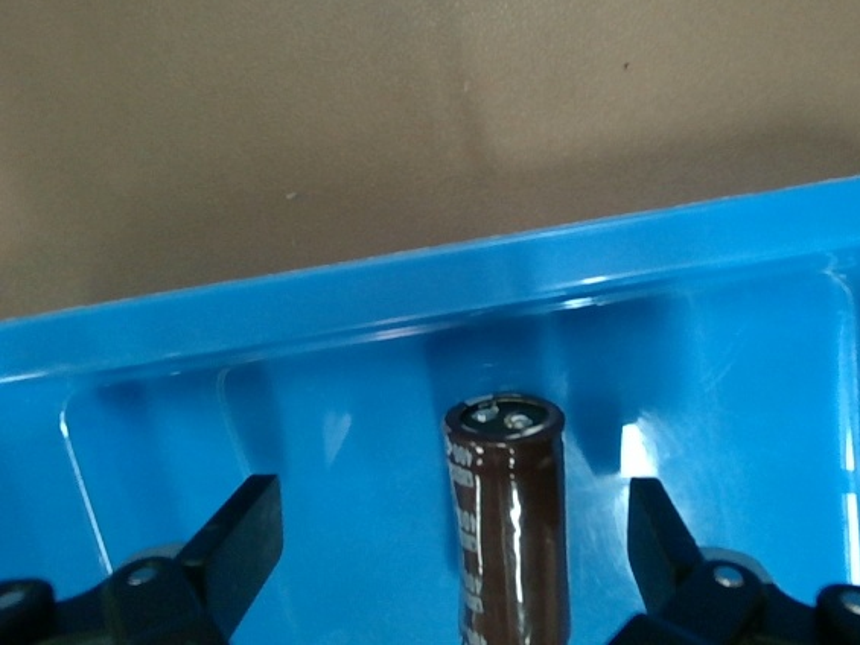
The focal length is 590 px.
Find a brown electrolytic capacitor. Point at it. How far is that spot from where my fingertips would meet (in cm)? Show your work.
Where the fingertips would meet: at (454, 509), depth: about 16.4 cm
Brown electrolytic capacitor: at (506, 455), depth: about 13.1 cm
Ahead = object depth - fingertip depth = 13.1 - 16.4 = -3.3 cm
Right of the fingertips: about 1.3 cm
Down from the fingertips: about -2.5 cm
Straight-line distance = sqrt(ahead^2 + right^2 + down^2) = sqrt((-3.3)^2 + 1.3^2 + (-2.5)^2) = 4.3 cm
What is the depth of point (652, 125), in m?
0.15
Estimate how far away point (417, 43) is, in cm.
14.3
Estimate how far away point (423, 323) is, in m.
0.12
